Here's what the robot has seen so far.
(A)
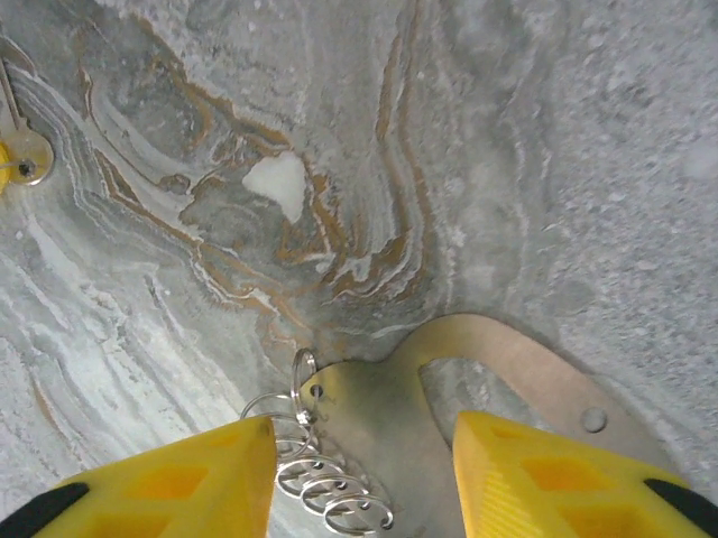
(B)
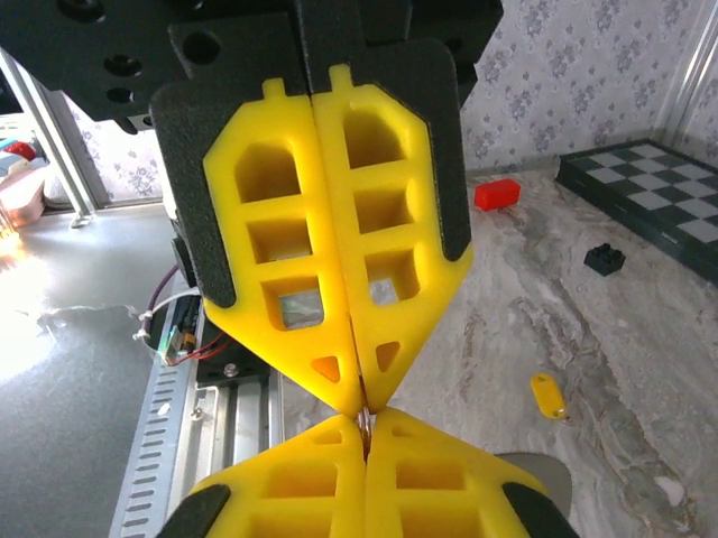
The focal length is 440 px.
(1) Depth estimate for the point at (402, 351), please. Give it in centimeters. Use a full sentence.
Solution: The camera's distance to the point at (402, 351) comes out to 8.4 centimeters.
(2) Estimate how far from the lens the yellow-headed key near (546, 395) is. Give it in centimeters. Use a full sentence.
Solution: The camera depth at the yellow-headed key near (546, 395) is 39.4 centimeters.
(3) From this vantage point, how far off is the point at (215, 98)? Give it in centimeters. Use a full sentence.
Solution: The point at (215, 98) appears at a camera distance of 7.2 centimeters.
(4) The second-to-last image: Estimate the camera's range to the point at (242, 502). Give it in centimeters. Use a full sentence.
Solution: Looking through the camera, the point at (242, 502) is about 6.9 centimeters away.
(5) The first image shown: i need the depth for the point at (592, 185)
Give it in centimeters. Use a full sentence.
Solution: From the lens, the point at (592, 185) is about 13.1 centimeters away.
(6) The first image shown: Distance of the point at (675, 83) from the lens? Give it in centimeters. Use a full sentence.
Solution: The camera is separated from the point at (675, 83) by 12.6 centimeters.
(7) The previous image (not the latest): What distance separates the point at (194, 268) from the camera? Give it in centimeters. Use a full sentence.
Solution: The camera is separated from the point at (194, 268) by 14.1 centimeters.
